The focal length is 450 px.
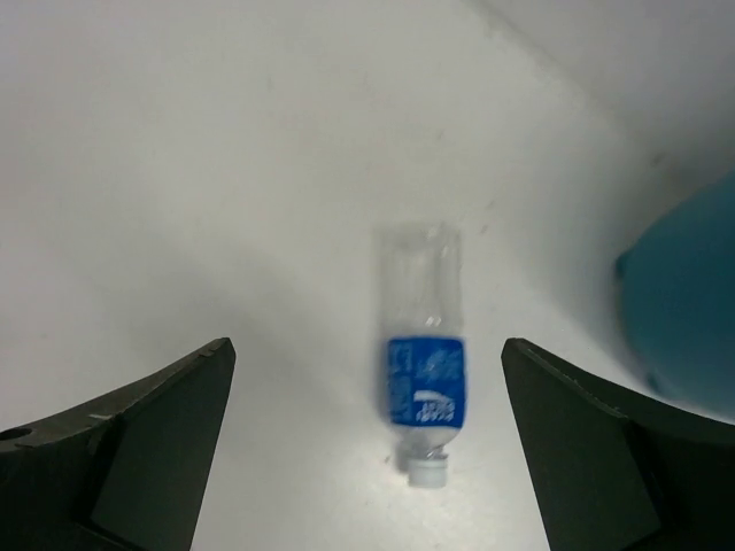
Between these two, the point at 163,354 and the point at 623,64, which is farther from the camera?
the point at 623,64

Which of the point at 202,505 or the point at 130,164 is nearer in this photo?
the point at 202,505

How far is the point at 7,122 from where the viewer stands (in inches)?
16.16

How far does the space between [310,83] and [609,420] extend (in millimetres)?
450

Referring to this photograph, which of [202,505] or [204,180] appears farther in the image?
[204,180]

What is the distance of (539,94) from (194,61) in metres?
0.362

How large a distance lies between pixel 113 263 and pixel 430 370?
0.937ft

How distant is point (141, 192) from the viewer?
408mm

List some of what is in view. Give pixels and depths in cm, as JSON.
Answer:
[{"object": "blue-labelled bottle", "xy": [423, 344], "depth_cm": 34.6}]

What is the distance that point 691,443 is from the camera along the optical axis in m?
0.062

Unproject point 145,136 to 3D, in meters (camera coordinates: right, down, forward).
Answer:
(-0.215, -0.134, 0.422)

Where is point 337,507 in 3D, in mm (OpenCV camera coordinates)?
(-29, 185, 363)

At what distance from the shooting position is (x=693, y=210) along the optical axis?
33.7 centimetres

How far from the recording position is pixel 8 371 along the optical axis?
0.360m

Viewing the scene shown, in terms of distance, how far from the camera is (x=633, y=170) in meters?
0.478

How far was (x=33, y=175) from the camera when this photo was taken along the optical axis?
401mm

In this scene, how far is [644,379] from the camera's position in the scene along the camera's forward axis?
0.418 m

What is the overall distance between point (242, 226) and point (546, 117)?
33.6 centimetres
